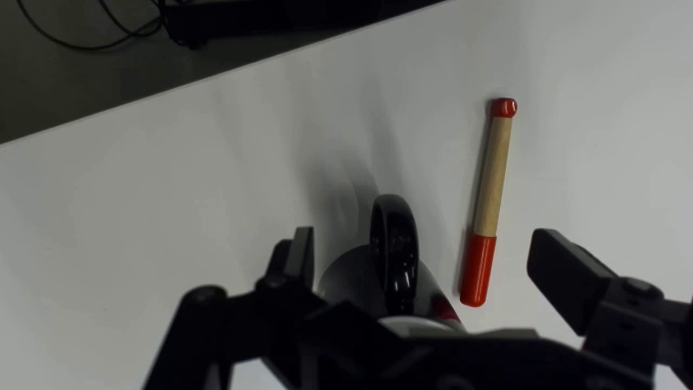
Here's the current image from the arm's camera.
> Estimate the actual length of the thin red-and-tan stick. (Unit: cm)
It's 14.0 cm long.
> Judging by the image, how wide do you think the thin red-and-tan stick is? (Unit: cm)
I'd estimate 1.7 cm.
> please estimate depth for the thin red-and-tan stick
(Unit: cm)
26.3 cm.
